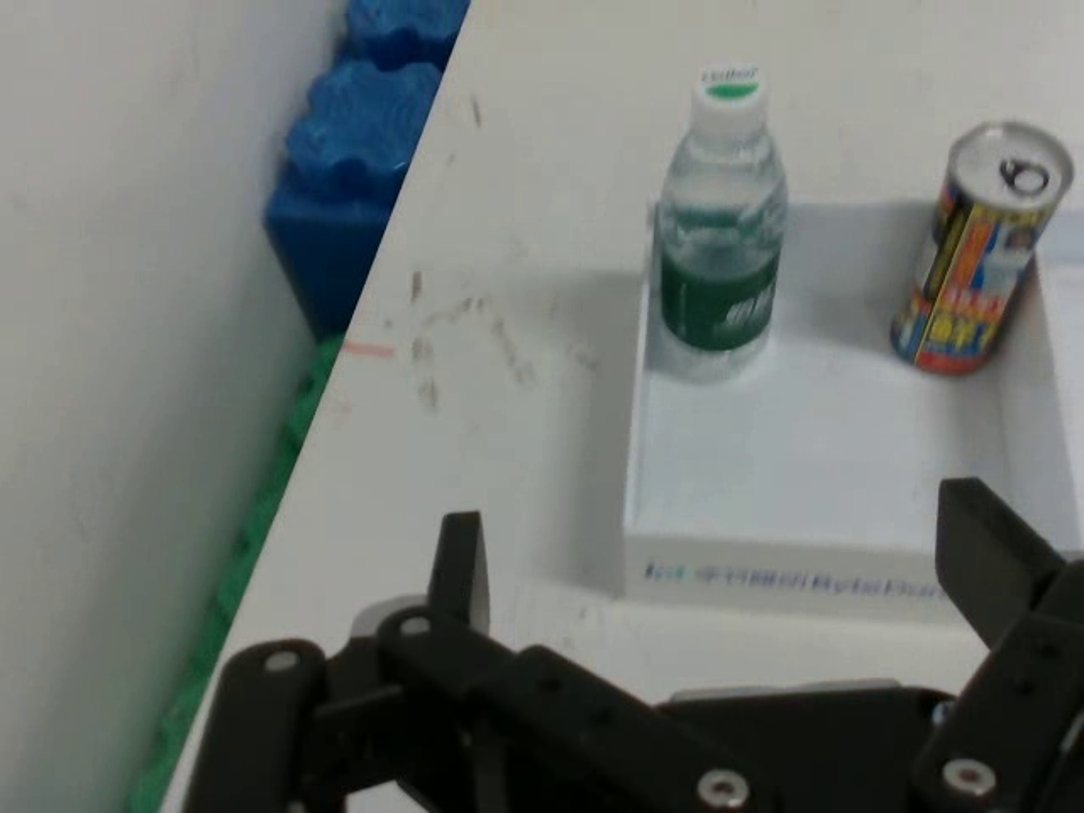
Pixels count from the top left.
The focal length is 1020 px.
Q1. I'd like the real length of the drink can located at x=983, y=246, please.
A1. ~5.4 inches

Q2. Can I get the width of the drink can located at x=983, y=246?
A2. ~1.9 inches

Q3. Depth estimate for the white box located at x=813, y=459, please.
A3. ~21.2 inches

